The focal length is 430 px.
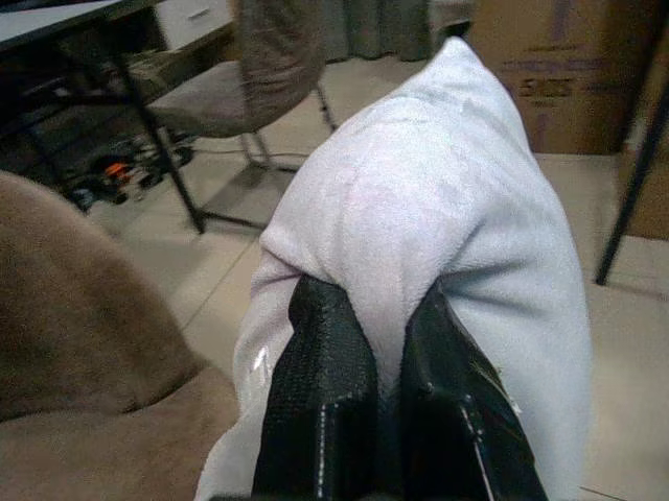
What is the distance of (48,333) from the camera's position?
0.435 metres

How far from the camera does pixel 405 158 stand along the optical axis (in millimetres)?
94

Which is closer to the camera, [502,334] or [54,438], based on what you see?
[502,334]

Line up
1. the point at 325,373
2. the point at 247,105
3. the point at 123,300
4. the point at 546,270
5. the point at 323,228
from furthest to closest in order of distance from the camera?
the point at 247,105, the point at 123,300, the point at 546,270, the point at 323,228, the point at 325,373

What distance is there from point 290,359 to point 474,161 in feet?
0.229

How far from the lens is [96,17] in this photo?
0.962 metres

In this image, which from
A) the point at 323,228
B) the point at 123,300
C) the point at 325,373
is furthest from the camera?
the point at 123,300

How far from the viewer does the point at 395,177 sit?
0.281 ft

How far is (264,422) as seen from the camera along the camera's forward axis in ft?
0.205

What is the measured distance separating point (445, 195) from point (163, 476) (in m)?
0.491

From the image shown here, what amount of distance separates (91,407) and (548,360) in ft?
1.717

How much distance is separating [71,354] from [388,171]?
1.562 feet

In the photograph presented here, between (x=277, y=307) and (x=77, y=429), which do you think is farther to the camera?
(x=77, y=429)

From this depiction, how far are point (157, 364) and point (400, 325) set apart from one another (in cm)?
49.6

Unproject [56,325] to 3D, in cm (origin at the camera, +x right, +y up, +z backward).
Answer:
(-28.5, -7.7, -43.3)

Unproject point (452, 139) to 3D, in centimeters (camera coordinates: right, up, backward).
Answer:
(3.0, 2.9, -11.3)

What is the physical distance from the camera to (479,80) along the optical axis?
0.185 m

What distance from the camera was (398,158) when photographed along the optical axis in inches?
3.70

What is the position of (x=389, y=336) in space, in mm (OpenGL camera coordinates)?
(8, -14, -68)

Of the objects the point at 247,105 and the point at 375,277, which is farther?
the point at 247,105

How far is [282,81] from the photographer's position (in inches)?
43.24

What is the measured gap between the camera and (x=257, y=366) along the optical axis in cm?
12.0

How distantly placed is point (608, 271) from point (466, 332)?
3.642 feet
